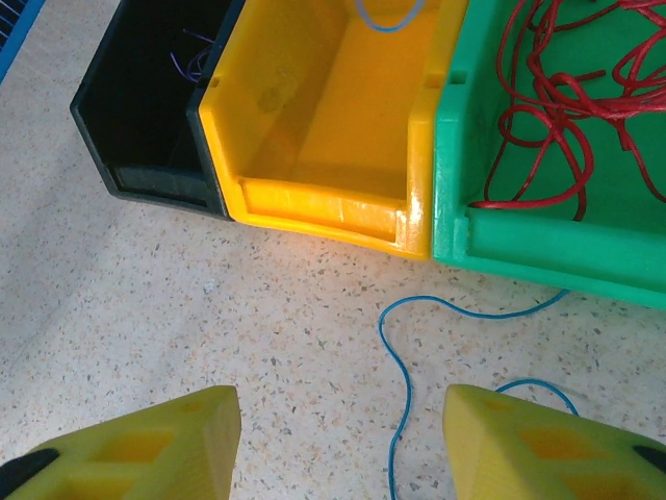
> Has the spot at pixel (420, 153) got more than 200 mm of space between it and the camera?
No.
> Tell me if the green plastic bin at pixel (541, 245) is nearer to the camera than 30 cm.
Yes.
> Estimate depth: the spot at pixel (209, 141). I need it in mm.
Approximately 212 mm.
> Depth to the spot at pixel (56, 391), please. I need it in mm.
Approximately 301 mm.
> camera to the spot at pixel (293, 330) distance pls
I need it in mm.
Approximately 235 mm.
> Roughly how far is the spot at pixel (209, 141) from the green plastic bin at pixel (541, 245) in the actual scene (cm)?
Approximately 16.5 cm.
